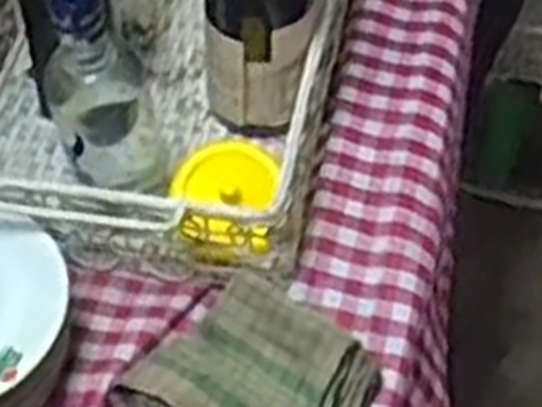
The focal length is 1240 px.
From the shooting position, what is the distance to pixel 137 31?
95.4 cm

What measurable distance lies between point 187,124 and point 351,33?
138 millimetres

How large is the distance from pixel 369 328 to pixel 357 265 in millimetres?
46

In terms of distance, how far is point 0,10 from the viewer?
92.4cm

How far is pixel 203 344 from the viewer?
77.7 cm

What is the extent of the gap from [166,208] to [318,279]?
11.5 cm

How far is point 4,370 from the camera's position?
2.297 feet

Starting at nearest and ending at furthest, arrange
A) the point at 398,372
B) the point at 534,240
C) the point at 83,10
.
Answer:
the point at 83,10 < the point at 398,372 < the point at 534,240

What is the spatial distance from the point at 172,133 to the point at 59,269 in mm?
194

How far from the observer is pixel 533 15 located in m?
1.345

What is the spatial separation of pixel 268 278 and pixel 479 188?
0.957 meters

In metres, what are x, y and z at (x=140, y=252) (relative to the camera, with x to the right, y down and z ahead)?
(-0.086, 0.032, 0.813)

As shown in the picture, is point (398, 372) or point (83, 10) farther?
point (398, 372)

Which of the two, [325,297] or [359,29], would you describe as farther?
[359,29]

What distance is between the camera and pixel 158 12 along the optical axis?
0.971m

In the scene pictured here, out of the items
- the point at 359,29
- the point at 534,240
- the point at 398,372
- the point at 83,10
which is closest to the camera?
the point at 83,10

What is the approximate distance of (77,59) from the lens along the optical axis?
73.9 centimetres

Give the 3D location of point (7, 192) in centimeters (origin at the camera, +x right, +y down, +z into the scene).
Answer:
(-16.5, -0.7, 76.9)

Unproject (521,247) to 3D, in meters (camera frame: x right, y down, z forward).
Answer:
(0.348, 0.060, 1.745)

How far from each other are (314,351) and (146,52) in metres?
0.310

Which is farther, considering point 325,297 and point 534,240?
point 534,240

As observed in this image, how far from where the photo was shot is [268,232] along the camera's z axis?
75.5 cm

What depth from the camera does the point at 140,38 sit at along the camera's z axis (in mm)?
954
